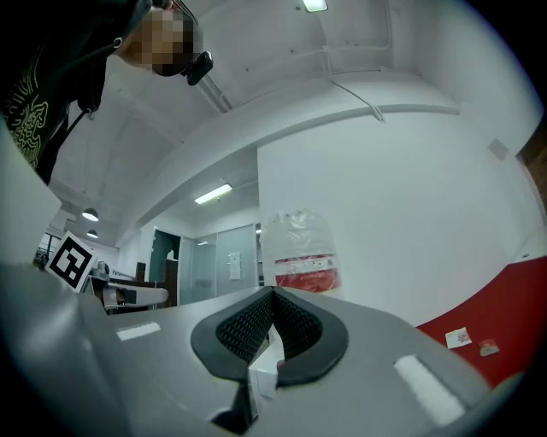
Q: Which has the larger depth value, the spot at pixel (213, 120) or the spot at pixel (301, 263)?
A. the spot at pixel (301, 263) B. the spot at pixel (213, 120)
A: B
Q: What depth would a depth sensor at the camera report for the spot at pixel (329, 318)?
A. 0.031m B. 0.058m C. 0.106m
A: B
Q: how about the spot at pixel (246, 253), is it farther than 5.7m from the camera
A. No B. Yes
A: A
Q: How far apart, point to point, are the spot at pixel (301, 263) and the spot at pixel (213, 120)?
A. 4.233m B. 2.409m C. 13.074m D. 7.439m
A: B
